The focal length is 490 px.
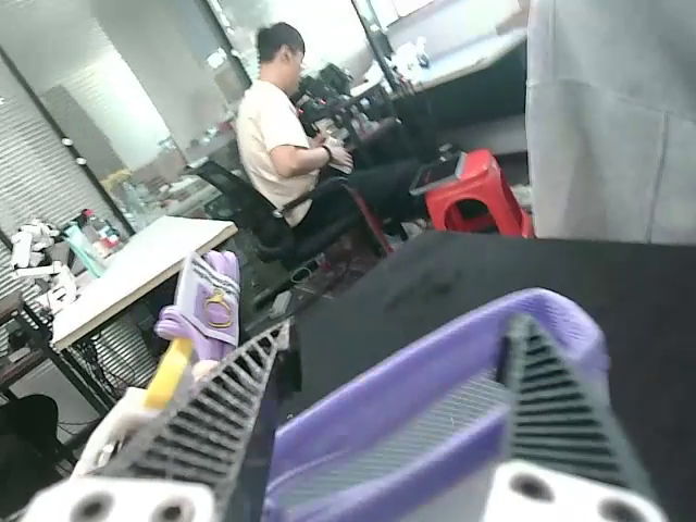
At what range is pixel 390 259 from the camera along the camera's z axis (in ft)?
2.179

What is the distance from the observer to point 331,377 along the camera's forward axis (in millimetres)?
510

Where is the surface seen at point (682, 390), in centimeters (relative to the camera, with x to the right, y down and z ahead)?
(22.0, 8.8, 31.9)

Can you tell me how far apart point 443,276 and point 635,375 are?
0.800 ft

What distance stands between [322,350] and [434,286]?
0.146 metres

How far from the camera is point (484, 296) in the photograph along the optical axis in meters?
0.498

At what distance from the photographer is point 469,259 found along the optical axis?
1.868ft

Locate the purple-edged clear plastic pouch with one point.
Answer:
[434, 370]

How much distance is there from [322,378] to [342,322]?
0.092 m

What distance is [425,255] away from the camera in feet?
2.047

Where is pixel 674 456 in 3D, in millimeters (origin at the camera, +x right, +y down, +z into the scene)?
(195, 118, 289)

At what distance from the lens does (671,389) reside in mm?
323

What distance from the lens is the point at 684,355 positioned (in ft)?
1.116

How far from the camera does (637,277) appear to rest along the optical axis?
421mm

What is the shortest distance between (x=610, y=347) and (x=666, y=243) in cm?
14.0
